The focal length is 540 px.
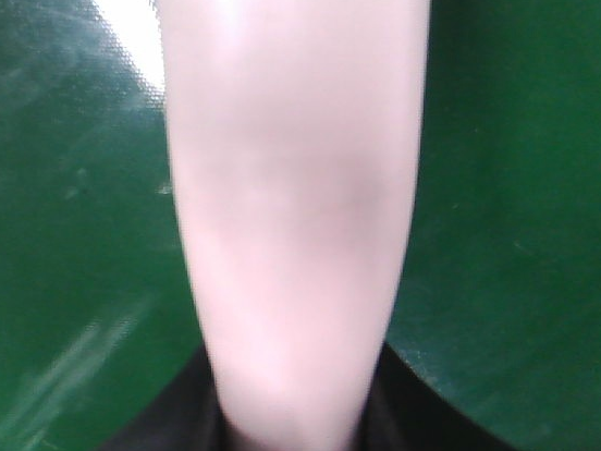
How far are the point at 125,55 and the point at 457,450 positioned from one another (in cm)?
12.9

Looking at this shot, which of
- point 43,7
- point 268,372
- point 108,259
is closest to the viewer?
point 268,372

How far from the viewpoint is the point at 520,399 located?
0.177 meters

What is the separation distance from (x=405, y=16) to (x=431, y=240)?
9.5 cm

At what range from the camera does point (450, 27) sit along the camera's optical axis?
14.4 centimetres

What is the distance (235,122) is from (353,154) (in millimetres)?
18

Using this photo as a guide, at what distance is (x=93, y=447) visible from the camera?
0.611ft

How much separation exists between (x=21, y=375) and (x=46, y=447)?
0.029 m

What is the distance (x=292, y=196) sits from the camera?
0.258 feet

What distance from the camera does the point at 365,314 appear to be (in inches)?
3.48

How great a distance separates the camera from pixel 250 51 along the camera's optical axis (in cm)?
7.2

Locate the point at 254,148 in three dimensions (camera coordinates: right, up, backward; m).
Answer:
(-0.007, 0.011, -0.077)

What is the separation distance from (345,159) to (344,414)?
0.143 feet

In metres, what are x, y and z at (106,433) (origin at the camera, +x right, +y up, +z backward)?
(-0.066, -0.071, -0.185)

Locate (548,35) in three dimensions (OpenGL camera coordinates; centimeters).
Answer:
(6.5, 5.0, -14.4)

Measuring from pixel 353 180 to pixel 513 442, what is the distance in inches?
5.65

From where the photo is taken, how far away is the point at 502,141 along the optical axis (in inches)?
6.01

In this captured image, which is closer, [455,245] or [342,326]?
[342,326]

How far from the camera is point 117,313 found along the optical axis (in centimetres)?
17.1

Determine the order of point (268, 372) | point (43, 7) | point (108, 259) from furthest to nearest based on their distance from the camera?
point (108, 259), point (43, 7), point (268, 372)

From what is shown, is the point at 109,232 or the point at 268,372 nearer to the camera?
the point at 268,372

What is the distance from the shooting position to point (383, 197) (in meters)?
0.084
